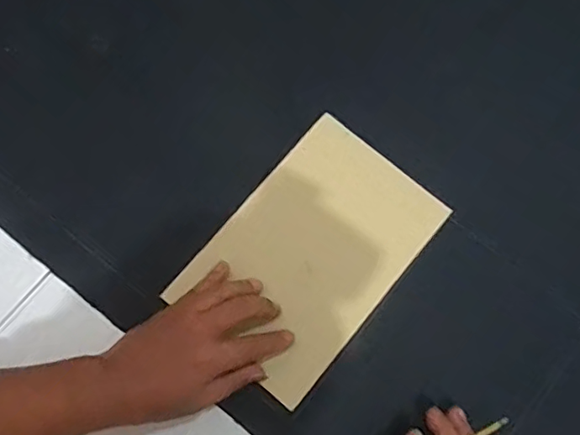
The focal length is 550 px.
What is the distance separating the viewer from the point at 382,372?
0.479 meters

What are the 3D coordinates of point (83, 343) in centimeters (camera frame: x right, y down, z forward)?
(-17.8, 10.9, 47.5)

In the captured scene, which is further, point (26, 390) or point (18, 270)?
point (18, 270)

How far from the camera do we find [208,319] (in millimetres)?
434

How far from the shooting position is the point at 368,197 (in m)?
0.513

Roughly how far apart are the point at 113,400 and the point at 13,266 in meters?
0.180

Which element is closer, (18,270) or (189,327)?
(189,327)

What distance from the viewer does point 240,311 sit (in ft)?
1.446

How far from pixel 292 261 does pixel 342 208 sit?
0.223 ft

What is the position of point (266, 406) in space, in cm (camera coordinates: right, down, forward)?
(-1.9, 15.9, 46.2)

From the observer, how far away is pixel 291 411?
0.464 m

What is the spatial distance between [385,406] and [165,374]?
0.188 metres

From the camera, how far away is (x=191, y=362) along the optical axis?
41.6cm

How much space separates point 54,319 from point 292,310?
207mm

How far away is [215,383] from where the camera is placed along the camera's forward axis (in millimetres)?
440

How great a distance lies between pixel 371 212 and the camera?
510 millimetres

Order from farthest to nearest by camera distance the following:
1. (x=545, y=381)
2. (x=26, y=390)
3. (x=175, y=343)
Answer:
(x=545, y=381)
(x=175, y=343)
(x=26, y=390)

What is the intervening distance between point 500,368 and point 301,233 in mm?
212

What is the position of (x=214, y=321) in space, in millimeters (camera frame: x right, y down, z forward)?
(-59, 82, 433)

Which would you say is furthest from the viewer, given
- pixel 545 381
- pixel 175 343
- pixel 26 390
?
pixel 545 381

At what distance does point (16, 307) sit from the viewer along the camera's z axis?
1.569 feet

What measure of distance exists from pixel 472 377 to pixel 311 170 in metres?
0.233
